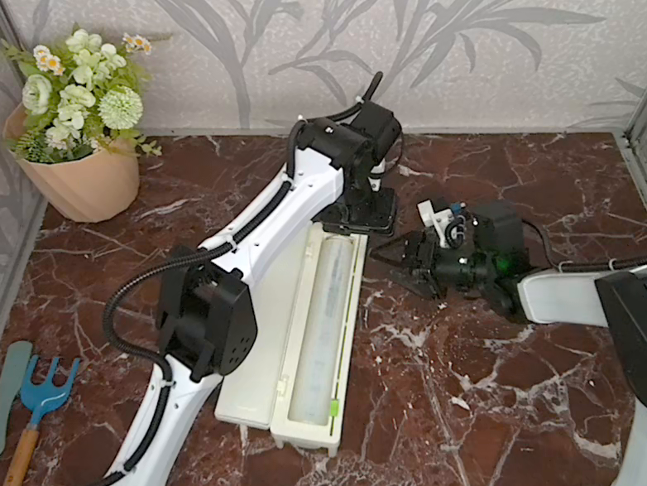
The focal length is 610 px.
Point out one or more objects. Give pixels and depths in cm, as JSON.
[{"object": "terracotta flower pot", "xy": [110, 179], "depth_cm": 96.5}]
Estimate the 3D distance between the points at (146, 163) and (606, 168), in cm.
89.7
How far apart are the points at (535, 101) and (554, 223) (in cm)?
27.2
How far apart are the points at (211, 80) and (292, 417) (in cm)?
65.4
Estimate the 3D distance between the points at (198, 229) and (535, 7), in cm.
71.0
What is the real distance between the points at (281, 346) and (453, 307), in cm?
30.2
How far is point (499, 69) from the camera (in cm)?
116.6
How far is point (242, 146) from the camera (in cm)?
121.6
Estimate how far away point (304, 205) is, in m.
0.656
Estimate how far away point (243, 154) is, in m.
1.209
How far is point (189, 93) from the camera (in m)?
1.203
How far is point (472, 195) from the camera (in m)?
1.139
